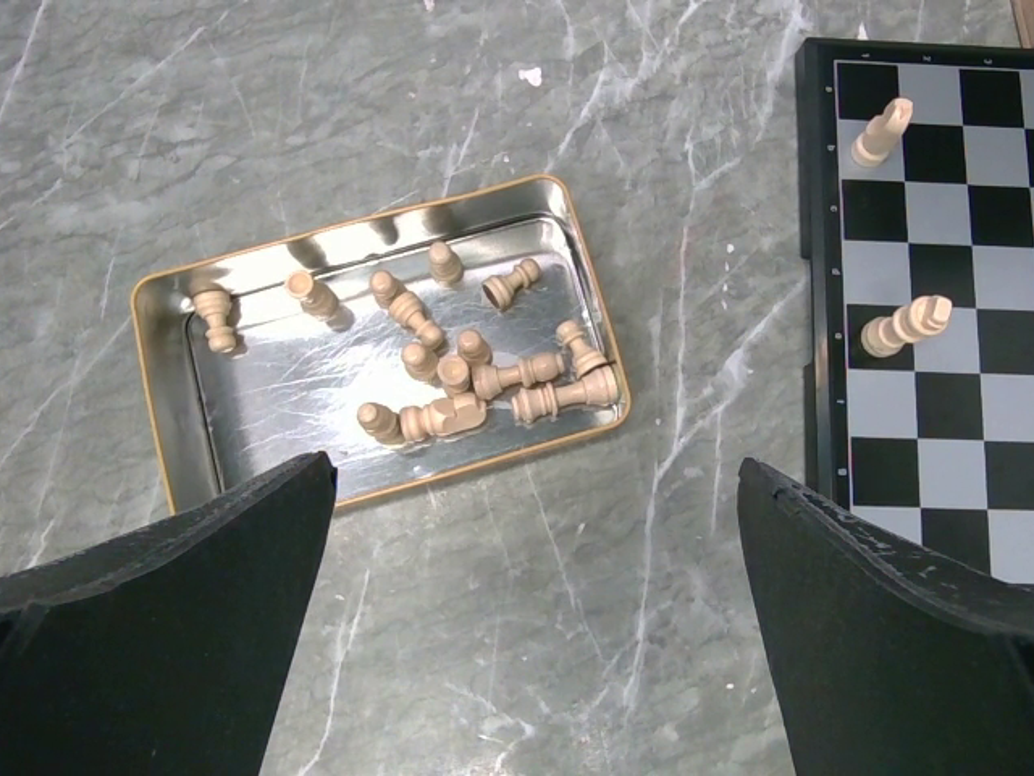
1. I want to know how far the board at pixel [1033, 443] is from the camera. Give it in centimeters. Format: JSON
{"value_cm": 32.1}
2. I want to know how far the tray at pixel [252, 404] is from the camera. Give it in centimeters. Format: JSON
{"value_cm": 33.0}
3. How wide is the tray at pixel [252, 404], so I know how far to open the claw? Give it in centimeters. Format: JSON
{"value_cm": 12.1}
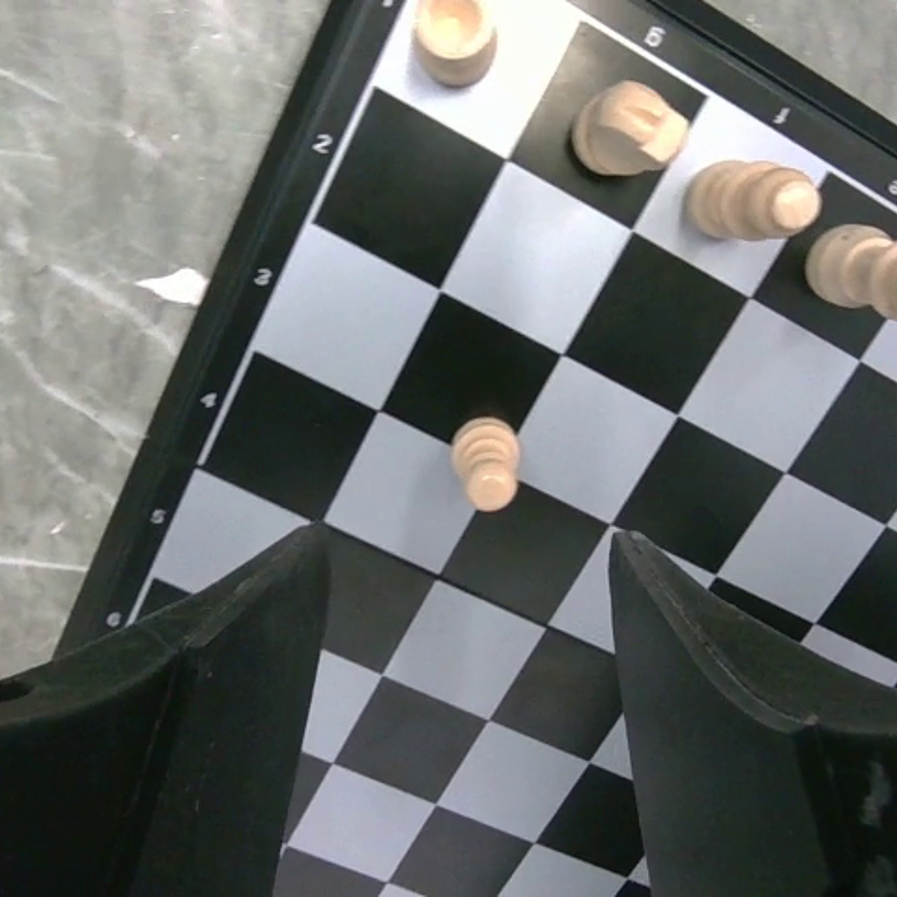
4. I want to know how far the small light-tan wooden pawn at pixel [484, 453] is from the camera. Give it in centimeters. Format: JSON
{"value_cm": 17.9}
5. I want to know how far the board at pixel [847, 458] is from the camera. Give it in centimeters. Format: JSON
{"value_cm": 19.8}
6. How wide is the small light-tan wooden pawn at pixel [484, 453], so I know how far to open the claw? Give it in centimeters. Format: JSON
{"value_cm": 1.5}
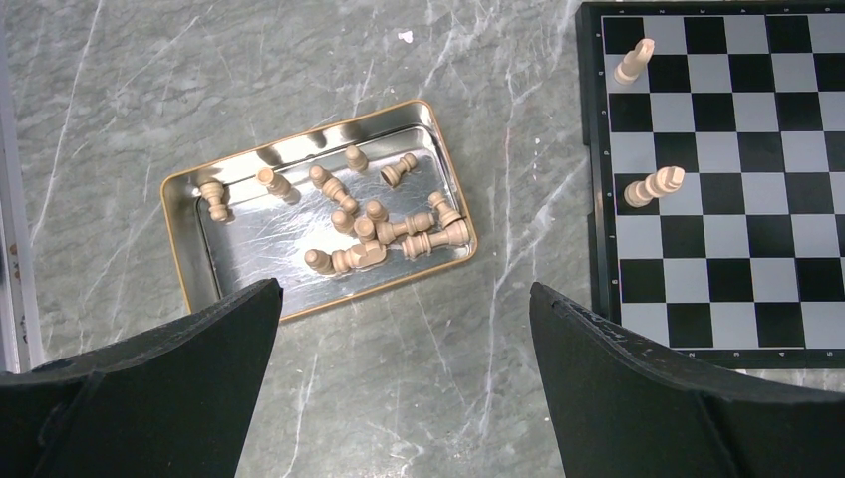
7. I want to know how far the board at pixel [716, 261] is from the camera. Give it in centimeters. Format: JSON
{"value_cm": 30.6}
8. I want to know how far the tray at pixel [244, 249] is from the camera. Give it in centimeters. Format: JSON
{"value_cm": 32.5}
